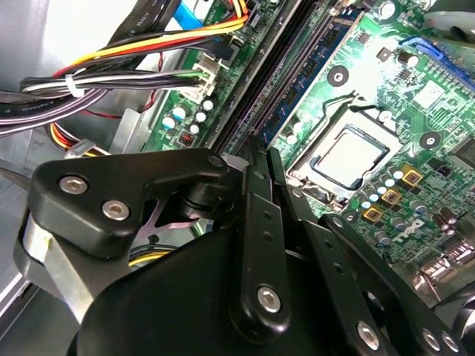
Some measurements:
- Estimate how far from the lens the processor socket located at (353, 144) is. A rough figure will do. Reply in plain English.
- Relative to the camera, the processor socket located at (353, 144) sits at a depth of 18 centimeters.
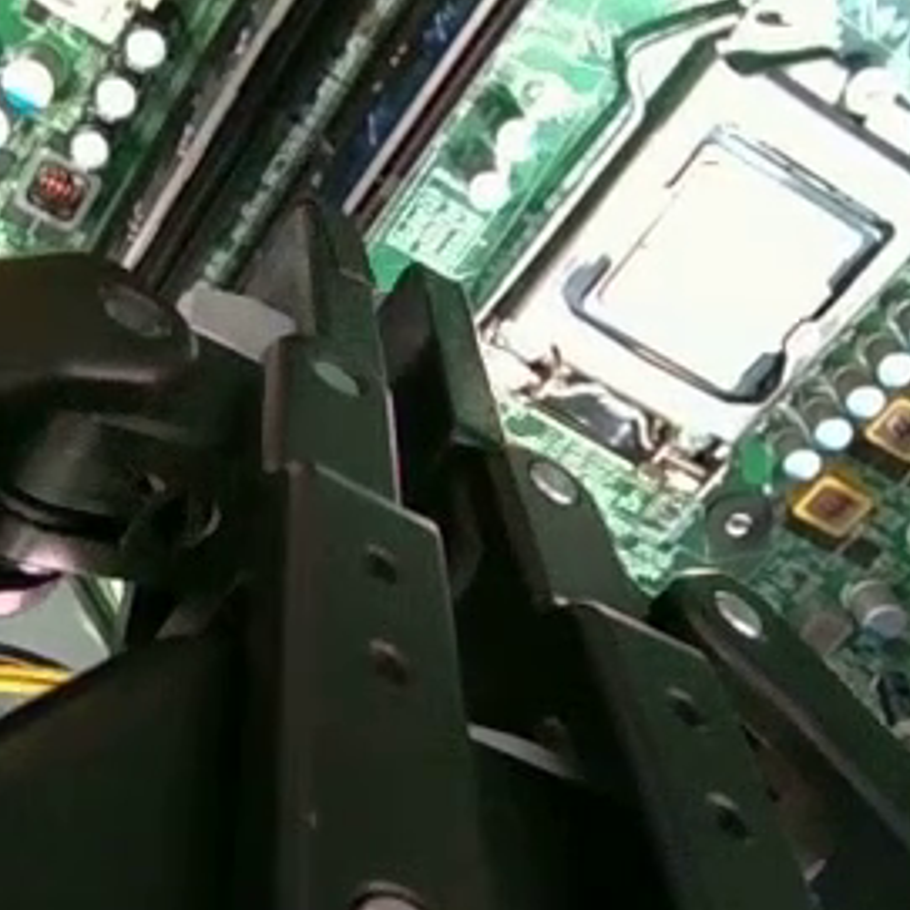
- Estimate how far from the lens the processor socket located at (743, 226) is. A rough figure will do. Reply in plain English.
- Relative to the camera, the processor socket located at (743, 226) sits at a depth of 20 centimeters.
